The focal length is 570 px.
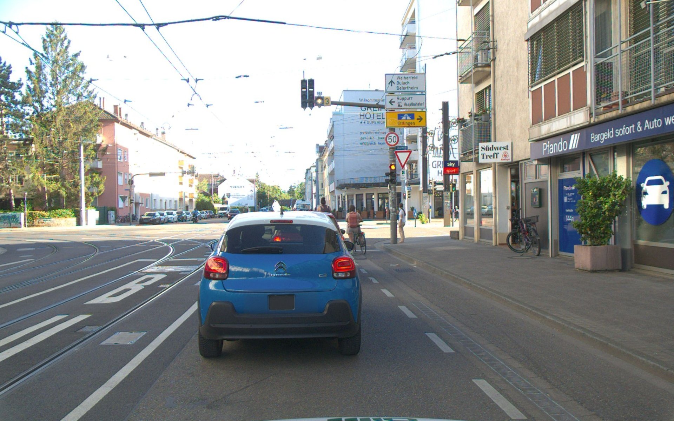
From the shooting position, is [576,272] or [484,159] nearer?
[576,272]

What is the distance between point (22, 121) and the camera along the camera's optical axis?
189 ft

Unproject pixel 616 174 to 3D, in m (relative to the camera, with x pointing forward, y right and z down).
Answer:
(12.02, 5.81, -0.67)

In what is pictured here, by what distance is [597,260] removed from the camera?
1135cm

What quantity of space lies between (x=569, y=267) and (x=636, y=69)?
4105 millimetres

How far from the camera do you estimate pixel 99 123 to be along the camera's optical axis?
68.4 metres

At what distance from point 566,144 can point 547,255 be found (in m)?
3.25

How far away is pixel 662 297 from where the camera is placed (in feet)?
27.1

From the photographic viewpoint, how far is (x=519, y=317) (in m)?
7.91

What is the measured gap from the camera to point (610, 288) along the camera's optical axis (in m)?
9.12

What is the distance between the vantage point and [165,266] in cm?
1522

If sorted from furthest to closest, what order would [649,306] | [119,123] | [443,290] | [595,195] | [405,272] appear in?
[119,123] → [405,272] → [595,195] → [443,290] → [649,306]

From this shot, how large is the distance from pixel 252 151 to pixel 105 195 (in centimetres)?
3593

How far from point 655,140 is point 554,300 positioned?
4.91 m

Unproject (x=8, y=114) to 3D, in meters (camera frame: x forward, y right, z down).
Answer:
(55.37, -32.58, -8.63)

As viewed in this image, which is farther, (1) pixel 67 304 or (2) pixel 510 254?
(2) pixel 510 254

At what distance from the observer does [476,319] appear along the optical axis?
795 centimetres

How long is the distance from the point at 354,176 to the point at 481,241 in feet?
176

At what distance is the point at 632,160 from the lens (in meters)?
11.5

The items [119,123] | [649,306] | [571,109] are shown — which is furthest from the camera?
[119,123]

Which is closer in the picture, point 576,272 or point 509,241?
point 576,272

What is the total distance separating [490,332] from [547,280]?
3.91 metres

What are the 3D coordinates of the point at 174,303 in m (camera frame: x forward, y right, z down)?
(9.30, -2.75, 1.51)
